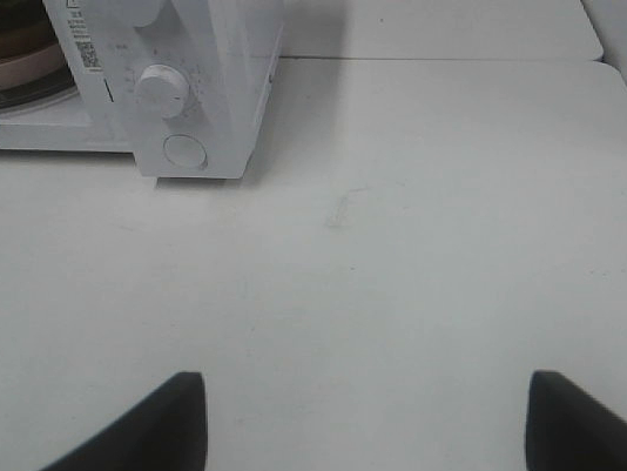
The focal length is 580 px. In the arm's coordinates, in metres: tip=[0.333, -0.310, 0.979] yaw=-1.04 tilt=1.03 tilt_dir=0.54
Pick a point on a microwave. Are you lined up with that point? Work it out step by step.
Microwave: at (215, 72)
Spot straight below the gripper: below the image
Gap right in the image ≈ -0.110 m
Gap up in the image ≈ 0.342 m
Image right, in the arm's axes = (cos(yaw), sin(yaw)) = (cos(-1.04), sin(-1.04)) = (0.506, -0.862)
Image up, in the arm's axes = (-sin(yaw), cos(yaw)) = (0.862, 0.506)
Move = gap right × image right + gap up × image up = -0.110 × (0.506, -0.862) + 0.342 × (0.862, 0.506) = (0.239, 0.268) m
Target = tip + move = (0.333, -0.310) + (0.239, 0.268) = (0.572, -0.042) m
Length of the move = √(0.239² + 0.268²) = 0.359 m
Lined up (within 0.02 m)? 0.359 ≥ 0.02, so no
